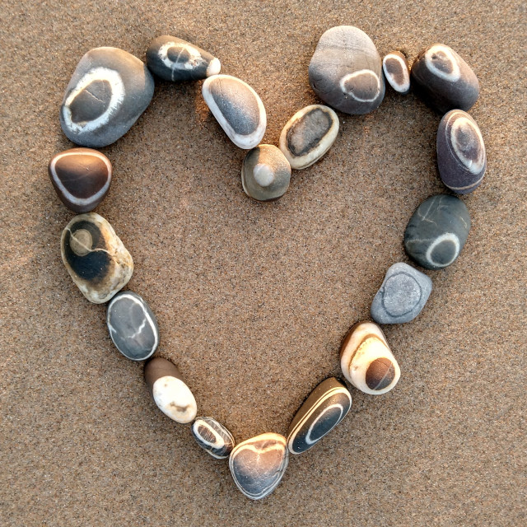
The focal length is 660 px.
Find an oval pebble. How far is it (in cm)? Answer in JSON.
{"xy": [95, 257], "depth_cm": 36.5}
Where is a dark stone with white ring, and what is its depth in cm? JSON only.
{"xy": [319, 415], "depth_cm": 37.5}
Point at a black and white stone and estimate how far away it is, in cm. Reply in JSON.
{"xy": [104, 97], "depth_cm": 36.2}
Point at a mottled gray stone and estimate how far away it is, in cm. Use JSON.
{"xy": [437, 231], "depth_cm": 38.1}
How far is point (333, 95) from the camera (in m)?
0.374
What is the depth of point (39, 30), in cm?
37.4
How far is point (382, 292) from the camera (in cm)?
38.6
